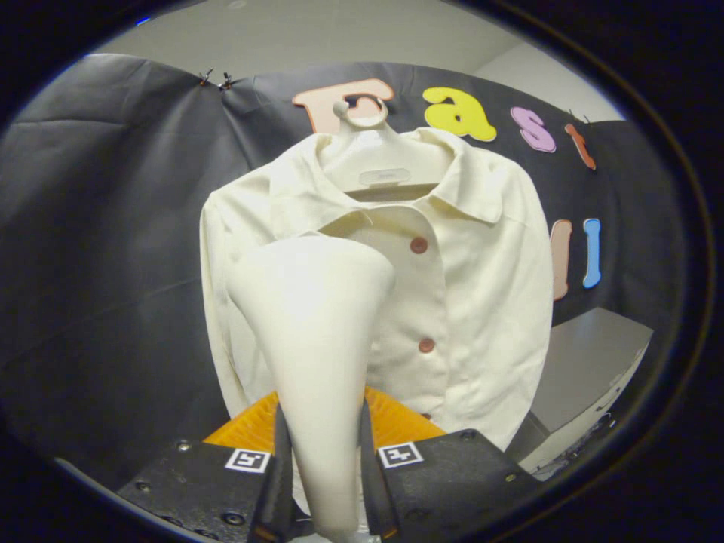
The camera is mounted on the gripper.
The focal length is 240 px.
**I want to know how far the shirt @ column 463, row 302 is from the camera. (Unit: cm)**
21

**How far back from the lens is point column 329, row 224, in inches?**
7

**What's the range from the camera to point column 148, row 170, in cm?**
31

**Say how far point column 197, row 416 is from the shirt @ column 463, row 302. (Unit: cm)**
51

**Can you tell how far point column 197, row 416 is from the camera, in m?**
0.31

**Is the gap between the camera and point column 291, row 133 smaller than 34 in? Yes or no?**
Yes

